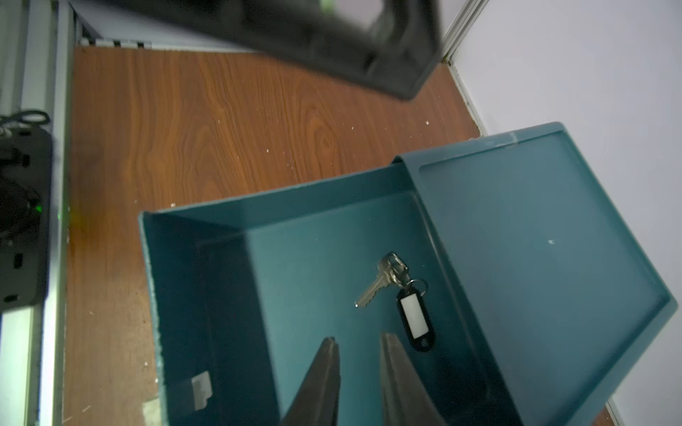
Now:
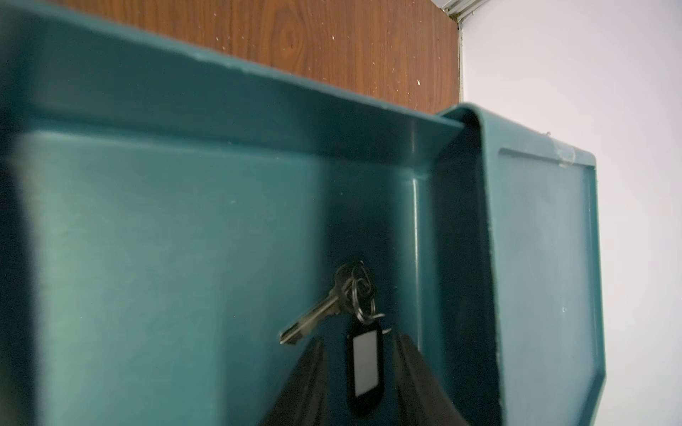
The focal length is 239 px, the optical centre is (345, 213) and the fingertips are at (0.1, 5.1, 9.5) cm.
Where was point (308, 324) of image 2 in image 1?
[369, 294]
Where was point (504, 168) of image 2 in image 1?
[433, 174]
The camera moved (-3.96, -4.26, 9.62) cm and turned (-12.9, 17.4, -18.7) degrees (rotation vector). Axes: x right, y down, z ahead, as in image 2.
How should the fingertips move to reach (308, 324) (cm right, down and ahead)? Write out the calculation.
In image 1: (369, 294)
Lens distortion: small
Without the rotation = (369, 294) rotated by (12.9, -17.4, 18.7) degrees = (279, 231)
Parallax in y = 231 - 324 = -93 px
Pixels from centre = 231 - 213 = 18 px
Depth = (focal length * move down - pixels from centre * move ahead) / parallax = (239 * (-4.26) - 18 * 9.62) / (-93) = (-1018.14 - 173.16) / (-93) = -1191.3 / (-93) = 12.8 cm
Right of the camera: about -2.0 cm
Down from the camera: about 5.5 cm
From the fingertips = (right, down, depth) - fingertips = (-2.0, 5.5, 12.8) - (0.1, 5.1, 9.5) = (-2.1, 0.4, 3.3) cm
Between the fingers? no
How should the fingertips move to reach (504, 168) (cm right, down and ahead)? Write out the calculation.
In image 1: (433, 174)
Lens distortion: small
Without the rotation = (433, 174) rotated by (12.9, -17.4, 18.7) degrees = (376, 140)
Parallax in x = 376 - 504 = -128 px
Pixels from centre = 376 - 345 = 31 px
Depth = (focal length * move right - pixels from centre * move ahead) / parallax = (239 * (-3.96) - 31 * 9.62) / (-128) = (-946.44 - 298.22) / (-128) = -1244.66 / (-128) = 9.7 cm
Right of the camera = (x - centre x) * depth / focal length = (504 - 345) * 9.7 / 239 = 6.5 cm
Down from the camera = (y - centre y) * depth / focal length = (168 - 213) * 9.7 / 239 = -1.8 cm
From the fingertips = (right, down, depth) - fingertips = (6.5, -1.8, 9.7) - (0.1, 5.1, 9.5) = (6.4, -6.9, 0.2) cm
Between the fingers? no
